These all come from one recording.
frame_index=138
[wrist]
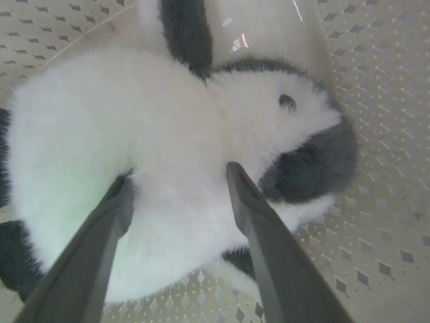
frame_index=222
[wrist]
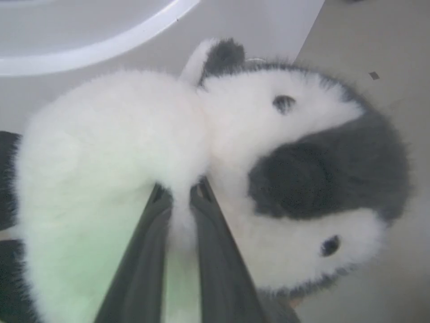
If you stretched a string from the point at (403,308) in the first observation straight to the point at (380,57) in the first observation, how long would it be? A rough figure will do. 134 millimeters
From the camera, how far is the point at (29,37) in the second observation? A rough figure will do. 211 millimeters
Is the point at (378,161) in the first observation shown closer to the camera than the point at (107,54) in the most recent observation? yes
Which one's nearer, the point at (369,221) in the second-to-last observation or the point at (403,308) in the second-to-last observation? the point at (403,308) in the second-to-last observation
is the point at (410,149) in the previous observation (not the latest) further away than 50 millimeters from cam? yes
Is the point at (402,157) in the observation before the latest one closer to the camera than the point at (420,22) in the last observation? yes
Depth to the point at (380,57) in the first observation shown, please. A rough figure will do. 133 millimeters
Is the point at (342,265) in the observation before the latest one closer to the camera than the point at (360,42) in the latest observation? yes
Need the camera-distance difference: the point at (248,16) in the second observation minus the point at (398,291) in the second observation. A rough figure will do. -110 millimeters
